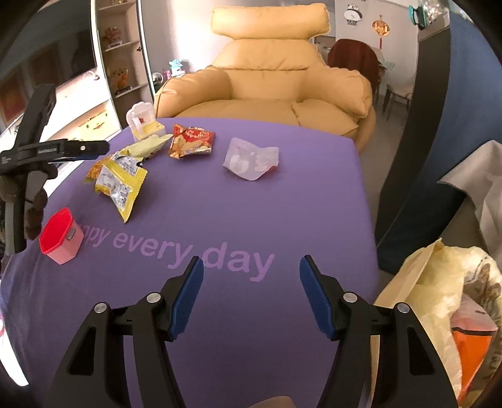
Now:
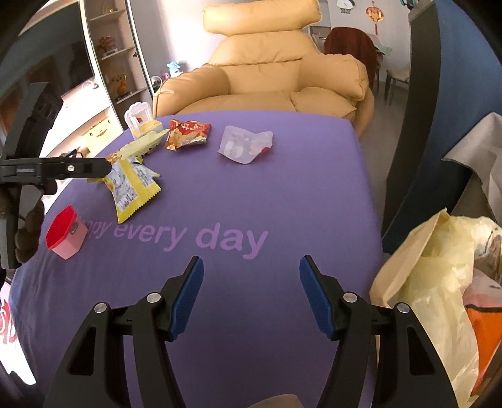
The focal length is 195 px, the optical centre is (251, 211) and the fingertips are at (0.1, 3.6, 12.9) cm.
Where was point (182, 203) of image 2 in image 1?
[184, 216]
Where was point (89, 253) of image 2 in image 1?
[86, 261]
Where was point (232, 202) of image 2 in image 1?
[238, 221]
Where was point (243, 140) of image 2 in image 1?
[248, 154]
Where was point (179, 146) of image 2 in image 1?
[183, 154]
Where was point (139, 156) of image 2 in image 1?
[140, 160]
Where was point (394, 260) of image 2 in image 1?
[391, 286]
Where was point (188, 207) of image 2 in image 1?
[192, 223]
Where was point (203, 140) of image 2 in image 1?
[208, 150]
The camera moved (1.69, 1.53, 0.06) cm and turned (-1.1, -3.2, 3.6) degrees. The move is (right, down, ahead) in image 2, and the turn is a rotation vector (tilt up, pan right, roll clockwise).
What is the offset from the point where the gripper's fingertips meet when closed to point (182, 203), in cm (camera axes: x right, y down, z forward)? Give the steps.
Match in image 1: (184, 216)
Lens distortion: too large to triangulate
Depth by eye ≈ 19.8 cm
Right of the camera ≈ -7.4 cm
Down from the camera ≈ -0.9 cm
From the fingertips = (right, down, depth) - fingertips = (-7.4, -0.9, 19.8) - (0.1, 3.6, 12.9) = (-7.5, -4.5, 6.9) cm
Would the fingertips close on that exact spot? no
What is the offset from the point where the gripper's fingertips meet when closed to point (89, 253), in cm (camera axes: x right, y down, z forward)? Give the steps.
Match in image 1: (86, 261)
Lens distortion: too large to triangulate
Depth by eye ≈ 16.4 cm
Right of the camera ≈ -18.8 cm
Down from the camera ≈ 4.9 cm
From the fingertips = (right, down, depth) - fingertips = (-18.8, 4.9, 16.4) - (0.1, 3.6, 12.9) = (-18.9, 1.3, 3.5) cm
Would the fingertips close on that exact spot? no
